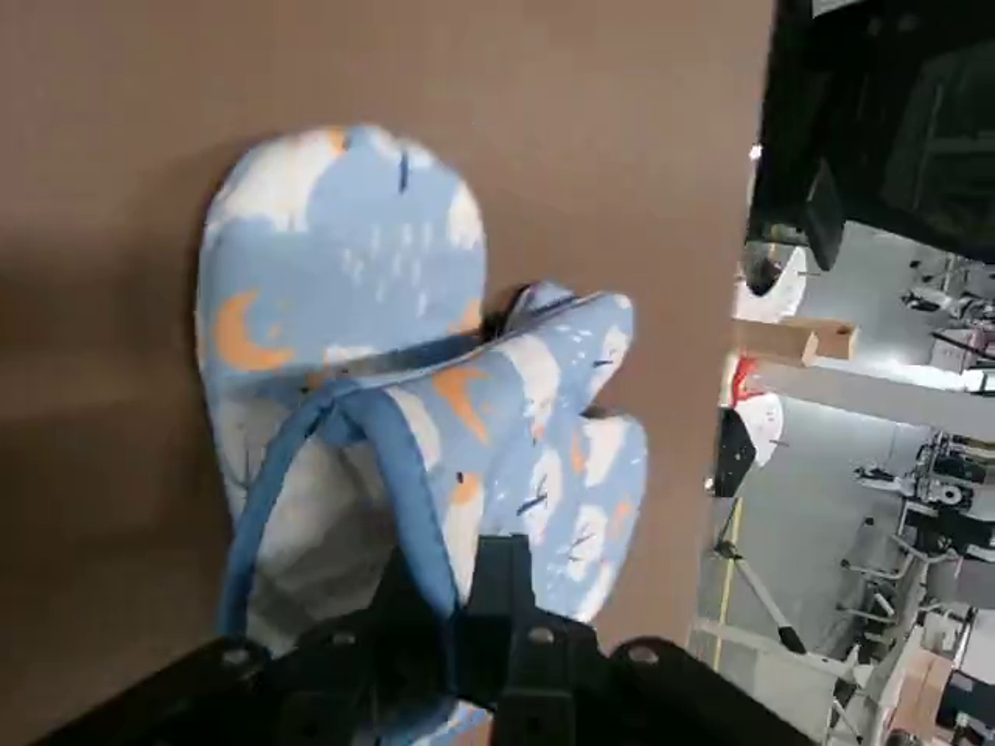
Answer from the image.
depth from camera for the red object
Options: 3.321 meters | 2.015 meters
2.015 meters
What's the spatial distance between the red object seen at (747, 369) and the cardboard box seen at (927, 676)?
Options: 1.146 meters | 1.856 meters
1.146 meters
